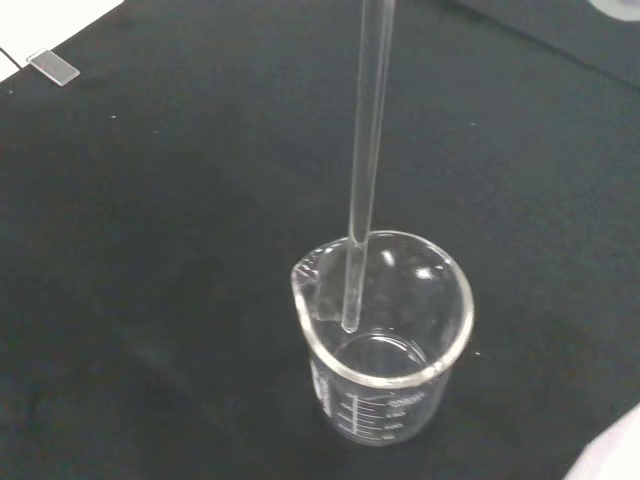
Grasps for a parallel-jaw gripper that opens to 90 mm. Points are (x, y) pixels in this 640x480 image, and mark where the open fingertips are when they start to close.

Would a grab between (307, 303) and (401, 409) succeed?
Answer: No

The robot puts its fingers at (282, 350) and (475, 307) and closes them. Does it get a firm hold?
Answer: Yes

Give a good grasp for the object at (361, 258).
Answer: [[274, 321], [485, 343]]

